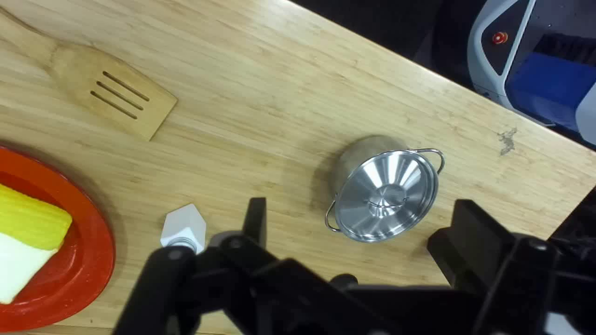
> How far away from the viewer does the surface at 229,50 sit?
33 centimetres
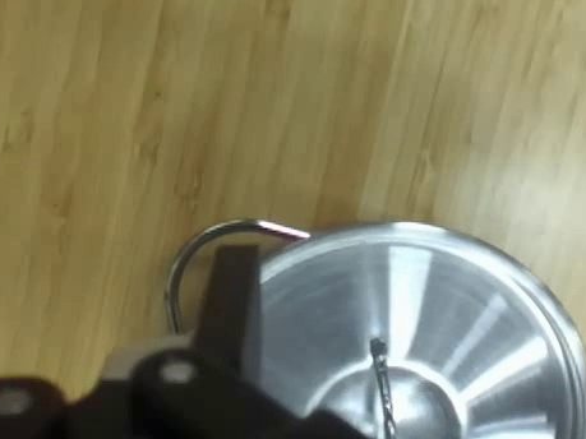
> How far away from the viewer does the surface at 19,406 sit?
11 centimetres
